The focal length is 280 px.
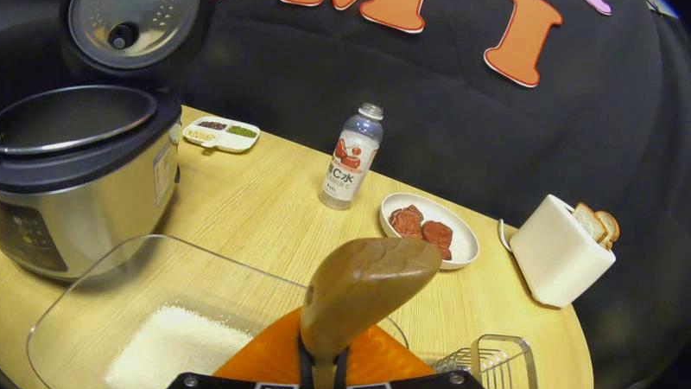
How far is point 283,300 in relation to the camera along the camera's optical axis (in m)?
0.25

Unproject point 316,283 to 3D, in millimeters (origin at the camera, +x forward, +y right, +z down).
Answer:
(87, -9, 33)

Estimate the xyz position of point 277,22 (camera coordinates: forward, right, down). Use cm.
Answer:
(50.7, -14.5, -44.8)

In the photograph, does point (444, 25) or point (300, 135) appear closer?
point (444, 25)

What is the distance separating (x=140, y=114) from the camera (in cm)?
17.8

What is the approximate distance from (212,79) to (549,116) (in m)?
0.85

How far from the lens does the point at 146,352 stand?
13.6cm

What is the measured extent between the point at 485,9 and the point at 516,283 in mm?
634

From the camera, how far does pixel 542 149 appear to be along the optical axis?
550 millimetres

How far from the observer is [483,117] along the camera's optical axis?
549 millimetres

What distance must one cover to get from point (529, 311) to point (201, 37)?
24.20 inches

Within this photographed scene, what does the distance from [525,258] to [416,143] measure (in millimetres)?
368

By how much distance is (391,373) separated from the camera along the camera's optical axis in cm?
8.4

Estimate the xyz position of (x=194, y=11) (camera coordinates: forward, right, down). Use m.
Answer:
(0.176, -0.137, -0.197)

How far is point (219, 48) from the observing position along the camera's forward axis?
553 millimetres

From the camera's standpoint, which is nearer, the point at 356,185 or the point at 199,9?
the point at 199,9

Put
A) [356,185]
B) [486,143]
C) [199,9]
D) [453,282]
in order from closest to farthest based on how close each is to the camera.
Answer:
1. [199,9]
2. [453,282]
3. [356,185]
4. [486,143]

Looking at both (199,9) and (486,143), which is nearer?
(199,9)

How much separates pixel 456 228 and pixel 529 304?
218 mm

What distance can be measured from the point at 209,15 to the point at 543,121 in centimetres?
69.2

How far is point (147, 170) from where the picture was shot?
177 millimetres

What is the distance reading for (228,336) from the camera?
186 mm

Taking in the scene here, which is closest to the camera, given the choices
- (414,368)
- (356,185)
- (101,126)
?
(414,368)
